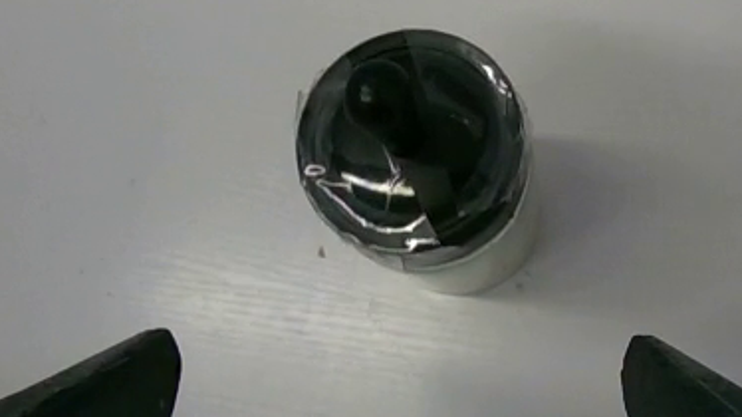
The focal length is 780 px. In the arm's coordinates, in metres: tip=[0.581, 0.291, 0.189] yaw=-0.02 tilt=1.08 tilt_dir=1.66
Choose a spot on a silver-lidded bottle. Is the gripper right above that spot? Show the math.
Silver-lidded bottle: at (411, 138)
Spot straight below the gripper: (491, 378)
Offset right in the picture ≈ -0.003 m
Offset up in the picture ≈ 0.051 m
Picture right, in the arm's axes = (cos(yaw), sin(yaw)) = (cos(-0.02), sin(-0.02)) = (1.000, -0.020)
Picture up, in the arm's axes = (-sin(yaw), cos(yaw)) = (0.020, 1.000)
Move = offset right × picture right + offset up × picture up = -0.003 × (1.000, -0.020) + 0.051 × (0.020, 1.000) = (-0.002, 0.051) m
Target = tip + move = (0.581, 0.291) + (-0.002, 0.051) = (0.579, 0.342) m
Length of the move = √((-0.002)² + 0.051²) = 0.051 m
Lined up (within 0.02 m)? 0.051 ≥ 0.02, so no
